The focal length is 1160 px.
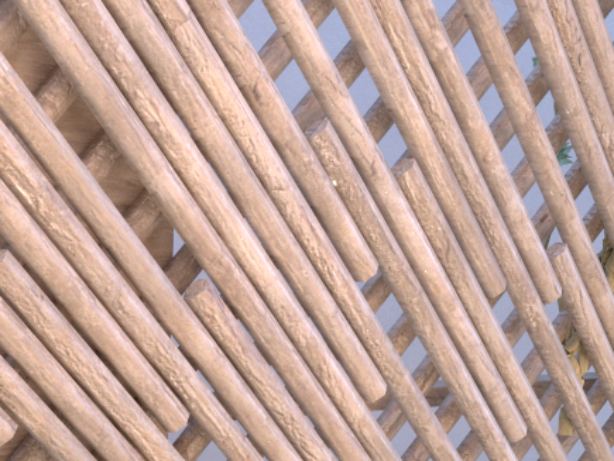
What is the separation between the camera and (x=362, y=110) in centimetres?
336

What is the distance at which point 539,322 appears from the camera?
175 cm

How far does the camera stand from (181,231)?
1.37m

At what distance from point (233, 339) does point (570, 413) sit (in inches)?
26.5

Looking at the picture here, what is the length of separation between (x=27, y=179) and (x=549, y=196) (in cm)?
80

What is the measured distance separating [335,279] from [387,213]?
0.11 metres

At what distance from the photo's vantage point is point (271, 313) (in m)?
1.47

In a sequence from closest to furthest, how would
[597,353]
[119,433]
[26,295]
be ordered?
[26,295]
[119,433]
[597,353]

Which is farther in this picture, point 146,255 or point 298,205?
point 298,205

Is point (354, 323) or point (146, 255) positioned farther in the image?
point (354, 323)

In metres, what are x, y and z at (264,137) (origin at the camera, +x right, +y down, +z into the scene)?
(-0.05, -0.09, 1.43)

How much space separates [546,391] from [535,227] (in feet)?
0.84

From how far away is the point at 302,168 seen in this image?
1466 mm

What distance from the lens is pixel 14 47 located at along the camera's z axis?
133 centimetres

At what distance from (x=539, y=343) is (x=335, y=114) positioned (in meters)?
0.49

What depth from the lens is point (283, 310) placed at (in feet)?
4.77

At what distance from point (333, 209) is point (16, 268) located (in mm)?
421

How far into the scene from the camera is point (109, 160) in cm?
136

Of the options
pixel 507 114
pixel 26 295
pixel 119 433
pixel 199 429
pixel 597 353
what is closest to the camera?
pixel 26 295

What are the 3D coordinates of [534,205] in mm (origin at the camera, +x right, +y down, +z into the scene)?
(651, -51, 3711)

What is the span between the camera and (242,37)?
55.2 inches

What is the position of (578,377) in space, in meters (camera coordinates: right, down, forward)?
(0.41, 0.22, 1.87)
